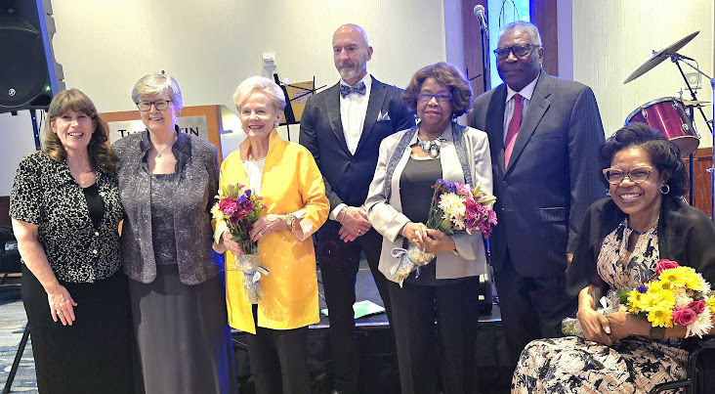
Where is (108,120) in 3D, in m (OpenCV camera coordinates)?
(-2.30, -0.70, 5.04)

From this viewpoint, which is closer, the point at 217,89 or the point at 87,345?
the point at 87,345

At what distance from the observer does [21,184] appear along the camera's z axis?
2.51 m

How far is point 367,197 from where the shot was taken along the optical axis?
2674 mm

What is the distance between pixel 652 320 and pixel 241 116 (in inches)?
74.1

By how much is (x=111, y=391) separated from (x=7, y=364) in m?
1.94

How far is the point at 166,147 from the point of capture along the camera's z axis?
2.64 m

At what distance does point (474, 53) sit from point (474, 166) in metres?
3.72

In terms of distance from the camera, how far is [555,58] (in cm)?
570

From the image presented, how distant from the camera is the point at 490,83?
219 inches

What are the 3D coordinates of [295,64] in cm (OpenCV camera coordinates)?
(-71, -152, 625)

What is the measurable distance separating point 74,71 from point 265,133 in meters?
5.07

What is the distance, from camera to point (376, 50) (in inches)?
241

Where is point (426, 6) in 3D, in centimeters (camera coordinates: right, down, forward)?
(75, -208, 596)

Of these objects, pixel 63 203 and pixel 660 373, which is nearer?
pixel 660 373

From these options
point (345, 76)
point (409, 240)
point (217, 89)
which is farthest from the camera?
point (217, 89)

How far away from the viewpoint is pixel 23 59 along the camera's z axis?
10.5ft

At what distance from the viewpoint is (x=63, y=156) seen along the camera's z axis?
2.62 meters

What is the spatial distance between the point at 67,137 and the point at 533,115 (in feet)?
7.20

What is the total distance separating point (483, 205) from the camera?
235 centimetres

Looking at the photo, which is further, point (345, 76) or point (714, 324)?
point (345, 76)

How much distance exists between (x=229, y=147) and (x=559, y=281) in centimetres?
396

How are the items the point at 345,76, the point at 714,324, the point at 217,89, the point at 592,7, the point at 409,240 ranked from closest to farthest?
1. the point at 714,324
2. the point at 409,240
3. the point at 345,76
4. the point at 592,7
5. the point at 217,89
